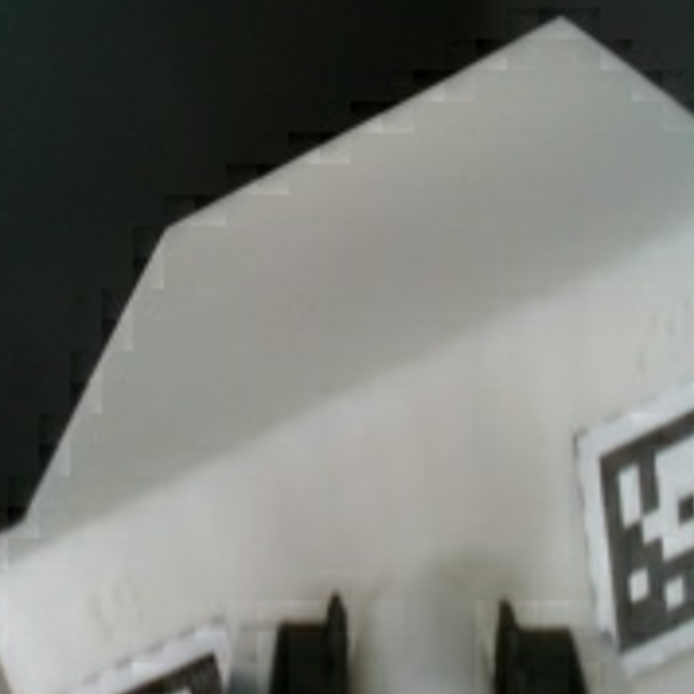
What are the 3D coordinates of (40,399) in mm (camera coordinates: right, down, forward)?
(-95, 9, 200)

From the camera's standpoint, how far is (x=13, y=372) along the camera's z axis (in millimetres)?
198

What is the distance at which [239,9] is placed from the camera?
17.1 centimetres

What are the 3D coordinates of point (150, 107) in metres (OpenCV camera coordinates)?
(-0.055, -0.038, 0.178)

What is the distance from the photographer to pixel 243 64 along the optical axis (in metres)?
0.175

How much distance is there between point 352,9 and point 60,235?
0.093 metres

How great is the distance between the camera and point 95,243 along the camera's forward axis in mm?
188

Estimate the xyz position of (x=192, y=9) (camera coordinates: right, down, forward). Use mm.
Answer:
(-42, -52, 171)

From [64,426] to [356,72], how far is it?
11.3 centimetres

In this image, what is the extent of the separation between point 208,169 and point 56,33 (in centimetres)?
4.4

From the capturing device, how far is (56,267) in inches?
7.45

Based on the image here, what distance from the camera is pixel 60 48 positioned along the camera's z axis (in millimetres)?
173

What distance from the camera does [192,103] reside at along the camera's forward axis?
17.8cm

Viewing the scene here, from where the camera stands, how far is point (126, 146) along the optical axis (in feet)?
0.592

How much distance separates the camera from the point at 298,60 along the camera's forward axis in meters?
0.175

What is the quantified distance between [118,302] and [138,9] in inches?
1.99
